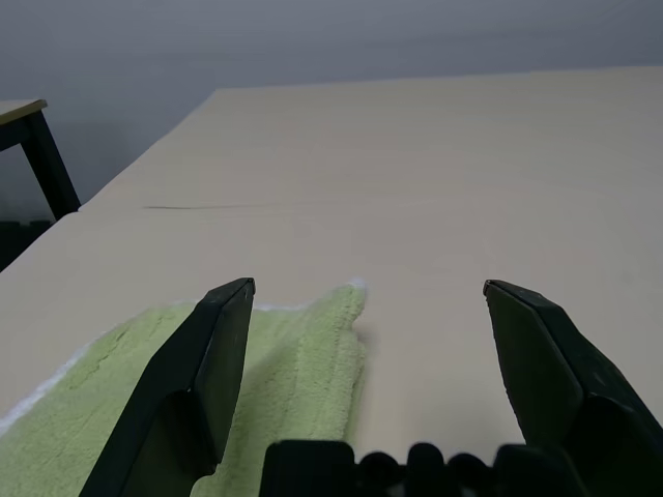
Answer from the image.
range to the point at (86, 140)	130.2 centimetres
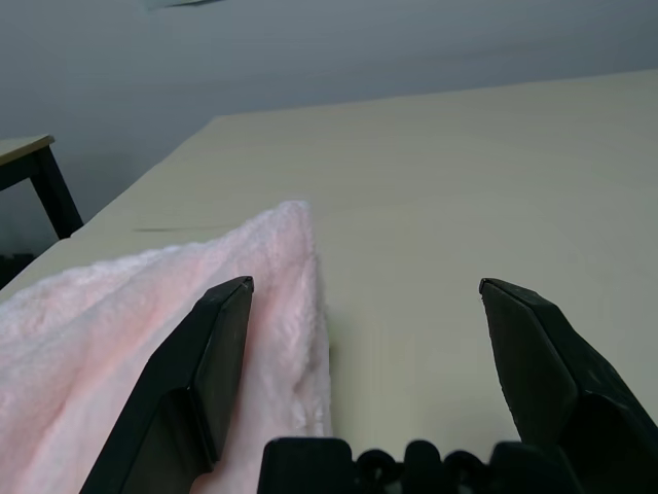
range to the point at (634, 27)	99.0 centimetres
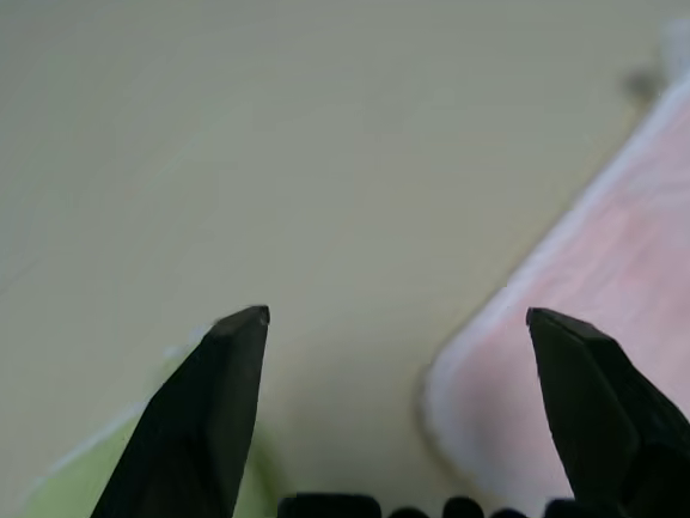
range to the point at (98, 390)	27.1 centimetres
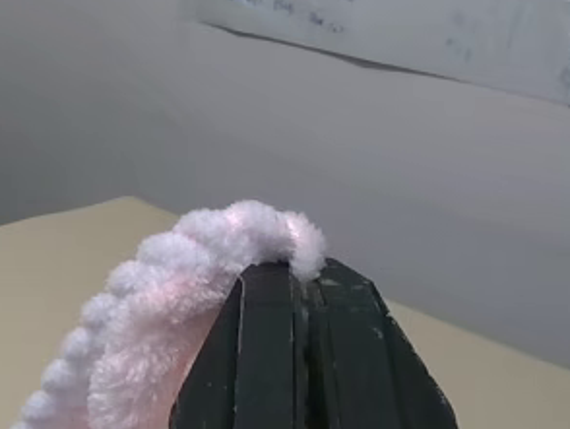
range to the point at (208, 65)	146.2 centimetres
